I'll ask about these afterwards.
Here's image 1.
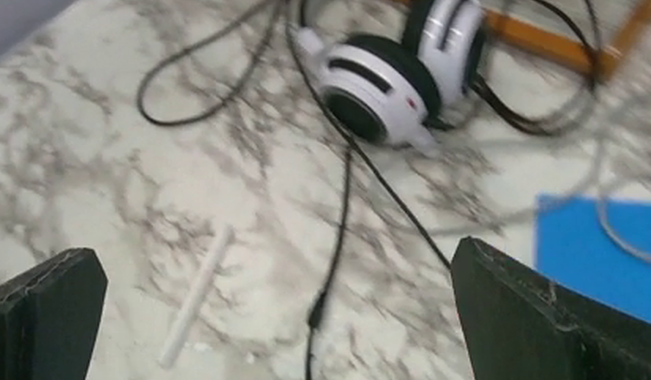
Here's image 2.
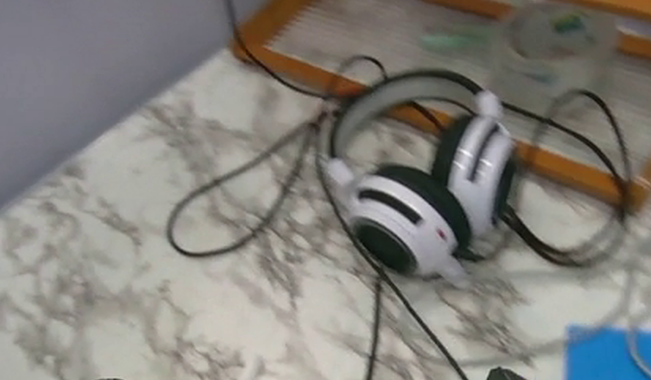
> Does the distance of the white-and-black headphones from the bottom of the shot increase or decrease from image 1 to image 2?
decrease
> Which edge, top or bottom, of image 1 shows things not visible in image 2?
bottom
